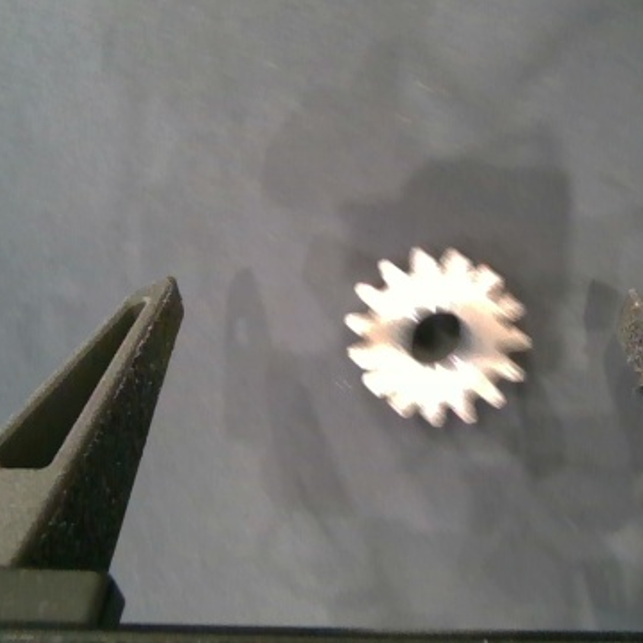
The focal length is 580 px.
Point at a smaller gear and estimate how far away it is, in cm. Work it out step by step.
Pixel: (445, 368)
Opposite edges: (386, 399), (490, 269)
Apparent size = sqrt((490 - 386)**2 + (399 - 269)**2) = 166 px
True size ~ 4.5 cm
Distance = focal length * true size / apparent size = 580 * 4.5 / 166 = 15.7 cm
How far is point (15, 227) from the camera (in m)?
0.18
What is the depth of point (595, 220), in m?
0.15
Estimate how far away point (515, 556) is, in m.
0.18
